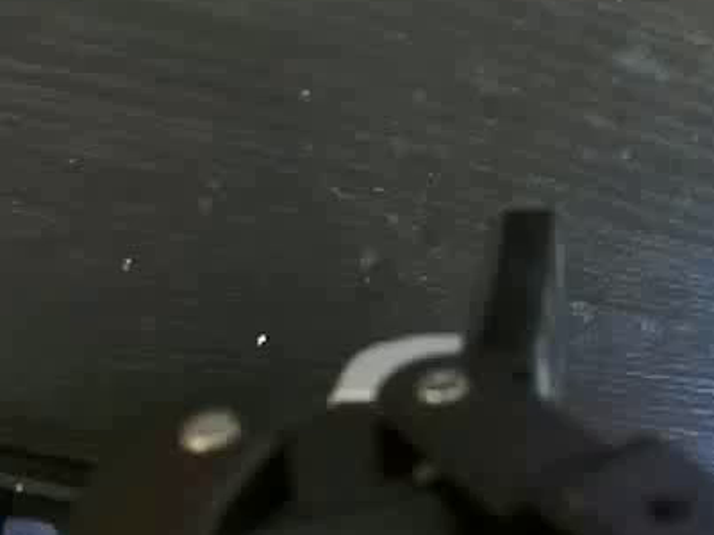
What's the depth of the surface at 215,361 in this frame?
A) 43.2 inches
B) 93.8 inches
C) 203.7 inches
D) 19.9 inches
=> D) 19.9 inches
Estimate depth: the dark desk at 331,22.
A) 26.3 inches
B) 18.1 inches
C) 38.3 inches
=> B) 18.1 inches
What depth would a depth sensor at the camera report for the surface at 206,477?
A) 4.3 inches
B) 3.0 inches
=> A) 4.3 inches
In the actual world, the dark desk at 331,22 is how far from the surface at 589,418?
A) 3.3 inches
B) 13.8 inches
C) 6.7 inches
D) 1.6 inches
=> C) 6.7 inches
Under 41 inches from the camera, the surface at 431,223?
A) Yes
B) No
=> A) Yes
Estimate the camera's range to the surface at 275,234.
A) 39.9 inches
B) 19.2 inches
C) 57.6 inches
D) 27.7 inches
=> B) 19.2 inches
Give an estimate of the distance between the surface at 188,170 and the surface at 275,234.
A) 3.0 inches
B) 1.5 inches
=> B) 1.5 inches
